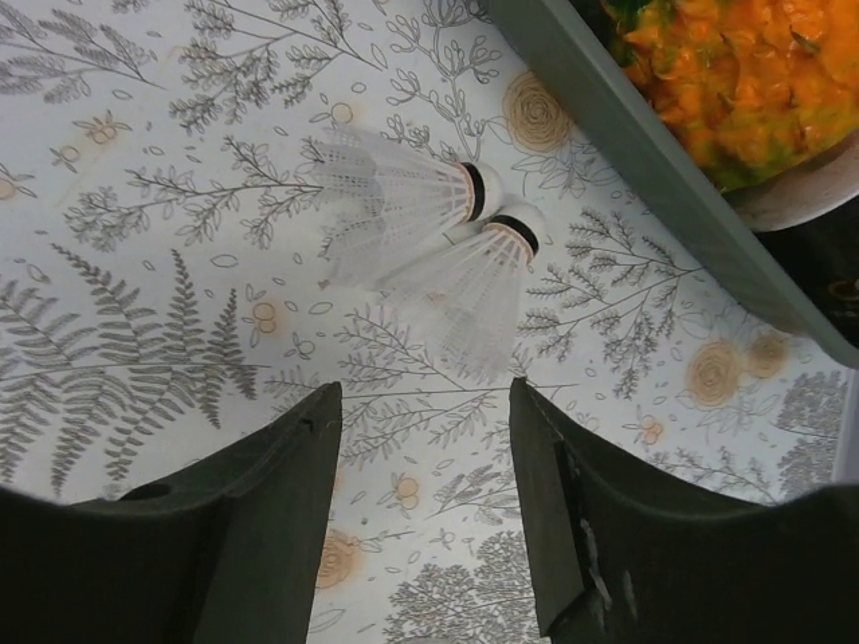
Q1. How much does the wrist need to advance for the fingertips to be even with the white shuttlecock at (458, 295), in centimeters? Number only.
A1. 9.5

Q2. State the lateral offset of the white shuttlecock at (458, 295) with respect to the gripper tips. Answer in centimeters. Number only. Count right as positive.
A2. 1.5

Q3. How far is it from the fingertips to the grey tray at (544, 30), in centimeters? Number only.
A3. 15.4

